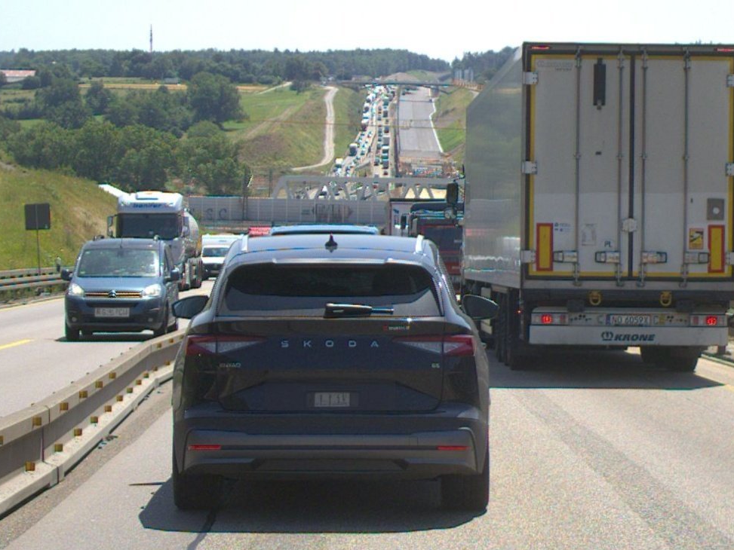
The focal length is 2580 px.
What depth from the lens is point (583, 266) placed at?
30.1 metres

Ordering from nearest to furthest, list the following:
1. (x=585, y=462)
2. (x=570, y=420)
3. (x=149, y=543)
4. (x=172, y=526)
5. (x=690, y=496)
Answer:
(x=149, y=543) → (x=172, y=526) → (x=690, y=496) → (x=585, y=462) → (x=570, y=420)

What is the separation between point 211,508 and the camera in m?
14.4

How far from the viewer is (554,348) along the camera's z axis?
32.6 m

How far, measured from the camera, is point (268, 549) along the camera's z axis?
13127 millimetres

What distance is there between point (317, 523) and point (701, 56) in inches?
656

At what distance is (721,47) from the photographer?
30.1m

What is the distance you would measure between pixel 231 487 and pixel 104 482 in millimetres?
2806

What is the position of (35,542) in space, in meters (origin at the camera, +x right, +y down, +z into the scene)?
(-1.71, 1.37, 13.35)

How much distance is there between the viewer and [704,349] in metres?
32.7

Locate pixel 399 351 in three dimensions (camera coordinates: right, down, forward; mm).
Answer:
(171, 404, 13766)

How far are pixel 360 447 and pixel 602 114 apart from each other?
16907 millimetres

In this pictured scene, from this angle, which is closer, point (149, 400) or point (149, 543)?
point (149, 543)

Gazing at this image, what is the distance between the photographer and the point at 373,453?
1366 centimetres

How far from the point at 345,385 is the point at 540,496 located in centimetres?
261

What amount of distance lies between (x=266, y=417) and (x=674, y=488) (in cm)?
398

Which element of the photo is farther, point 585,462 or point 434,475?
point 585,462

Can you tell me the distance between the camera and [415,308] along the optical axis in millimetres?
13913

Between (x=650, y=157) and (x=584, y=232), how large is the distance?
1163 millimetres

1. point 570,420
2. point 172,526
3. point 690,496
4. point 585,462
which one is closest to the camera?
point 172,526

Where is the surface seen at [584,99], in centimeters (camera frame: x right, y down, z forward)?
(253, -204, 3008)

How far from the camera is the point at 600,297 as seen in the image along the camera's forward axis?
98.5 feet

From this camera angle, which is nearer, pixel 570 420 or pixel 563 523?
pixel 563 523
